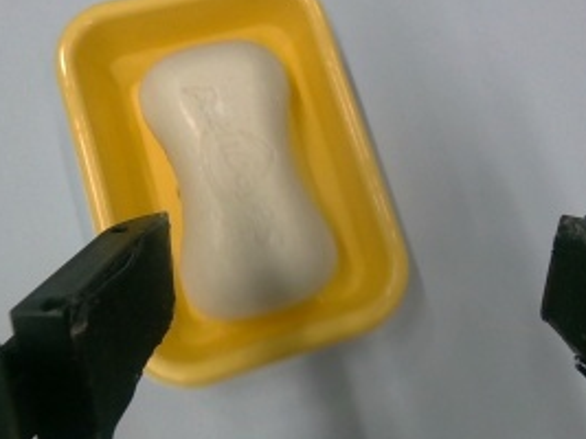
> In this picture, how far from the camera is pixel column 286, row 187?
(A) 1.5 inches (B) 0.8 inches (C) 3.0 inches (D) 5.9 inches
(D)
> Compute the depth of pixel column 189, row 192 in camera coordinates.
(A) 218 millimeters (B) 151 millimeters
(B)
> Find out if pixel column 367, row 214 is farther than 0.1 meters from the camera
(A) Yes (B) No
(A)
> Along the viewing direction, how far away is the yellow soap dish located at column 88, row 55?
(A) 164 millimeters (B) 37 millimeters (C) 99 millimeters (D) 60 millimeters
(A)
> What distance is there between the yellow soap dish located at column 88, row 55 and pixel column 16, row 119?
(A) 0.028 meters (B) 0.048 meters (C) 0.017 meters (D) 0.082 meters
(B)
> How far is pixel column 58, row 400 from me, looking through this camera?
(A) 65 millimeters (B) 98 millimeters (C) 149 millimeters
(A)
